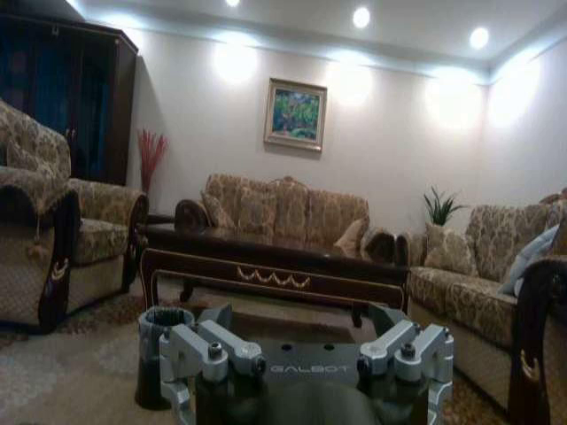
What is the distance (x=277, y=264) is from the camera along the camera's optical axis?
178.2cm

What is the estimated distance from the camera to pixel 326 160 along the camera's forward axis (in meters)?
3.85

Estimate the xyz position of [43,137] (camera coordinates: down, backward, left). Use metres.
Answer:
(-0.457, -2.182, 1.864)

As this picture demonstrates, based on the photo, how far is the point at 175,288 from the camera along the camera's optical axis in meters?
2.71

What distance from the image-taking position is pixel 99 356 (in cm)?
147.1

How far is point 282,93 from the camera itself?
3829 millimetres

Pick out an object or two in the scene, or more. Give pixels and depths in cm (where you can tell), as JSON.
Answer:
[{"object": "bin", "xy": [156, 355]}, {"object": "counter", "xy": [266, 257], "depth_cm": 177.6}]

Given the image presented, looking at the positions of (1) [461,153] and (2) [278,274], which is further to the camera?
(1) [461,153]

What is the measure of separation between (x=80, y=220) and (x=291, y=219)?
221.4 cm

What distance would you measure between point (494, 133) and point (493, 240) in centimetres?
183.7

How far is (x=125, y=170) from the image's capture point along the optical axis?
12.329 ft

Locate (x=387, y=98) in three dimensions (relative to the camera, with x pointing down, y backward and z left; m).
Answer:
(-1.198, -3.857, -1.359)

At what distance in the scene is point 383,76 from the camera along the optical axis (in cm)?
386.1

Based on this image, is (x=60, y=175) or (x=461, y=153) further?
(x=461, y=153)

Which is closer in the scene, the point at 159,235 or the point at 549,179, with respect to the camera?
the point at 159,235

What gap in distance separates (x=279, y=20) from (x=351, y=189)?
74.43 inches

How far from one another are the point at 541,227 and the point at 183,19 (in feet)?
13.77

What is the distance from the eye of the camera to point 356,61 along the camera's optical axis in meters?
3.86
